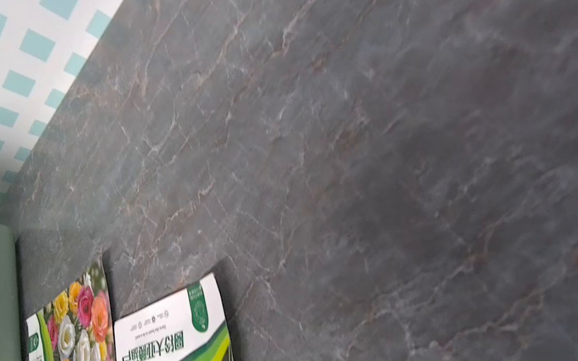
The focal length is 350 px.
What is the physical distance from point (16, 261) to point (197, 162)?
1.158 feet

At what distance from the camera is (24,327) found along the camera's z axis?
12.97 inches

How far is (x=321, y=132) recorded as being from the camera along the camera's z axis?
17.6cm

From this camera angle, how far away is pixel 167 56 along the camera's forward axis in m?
0.27

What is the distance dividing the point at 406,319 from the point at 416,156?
0.06 metres

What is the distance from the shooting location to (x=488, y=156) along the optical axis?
5.41 inches

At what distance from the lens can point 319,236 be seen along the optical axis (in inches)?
6.42

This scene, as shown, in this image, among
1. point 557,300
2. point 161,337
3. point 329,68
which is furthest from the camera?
point 161,337

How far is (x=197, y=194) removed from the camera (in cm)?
21.5

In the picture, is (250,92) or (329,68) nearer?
(329,68)

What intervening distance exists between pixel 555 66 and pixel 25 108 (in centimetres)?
51.9

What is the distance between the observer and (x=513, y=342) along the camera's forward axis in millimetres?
120

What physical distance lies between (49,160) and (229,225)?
0.32 metres

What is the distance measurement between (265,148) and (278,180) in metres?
0.02

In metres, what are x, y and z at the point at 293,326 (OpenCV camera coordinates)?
(0.001, 0.064, 0.159)

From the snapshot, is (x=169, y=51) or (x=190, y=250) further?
(x=169, y=51)

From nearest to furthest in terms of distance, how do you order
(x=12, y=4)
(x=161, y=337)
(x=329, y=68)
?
(x=329, y=68) < (x=161, y=337) < (x=12, y=4)

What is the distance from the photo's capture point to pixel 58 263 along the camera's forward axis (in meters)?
0.31

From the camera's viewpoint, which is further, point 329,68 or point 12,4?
point 12,4

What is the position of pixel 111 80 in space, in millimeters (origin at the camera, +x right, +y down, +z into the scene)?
(-173, -91, 317)

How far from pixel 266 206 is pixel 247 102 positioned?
61mm

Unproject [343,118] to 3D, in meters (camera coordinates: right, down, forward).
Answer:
(0.023, -0.025, 0.171)

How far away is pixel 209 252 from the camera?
19.8 centimetres
